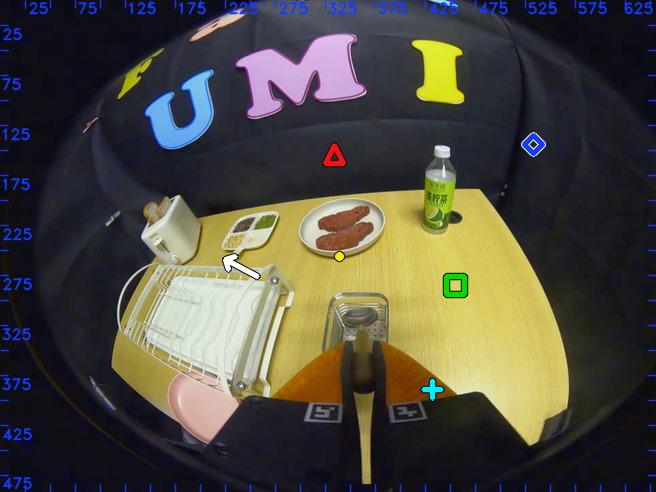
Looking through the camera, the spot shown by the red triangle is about 25 inches away.
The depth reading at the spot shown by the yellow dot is 18 inches.
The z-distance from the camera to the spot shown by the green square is 13 inches.
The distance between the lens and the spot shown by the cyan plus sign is 3 inches.
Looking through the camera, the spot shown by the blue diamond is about 17 inches away.
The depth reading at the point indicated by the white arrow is 22 inches.
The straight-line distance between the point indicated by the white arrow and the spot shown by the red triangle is 18 inches.
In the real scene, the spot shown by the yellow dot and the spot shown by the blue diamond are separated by 31 inches, point to point.
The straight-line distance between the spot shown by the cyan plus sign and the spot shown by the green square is 13 inches.
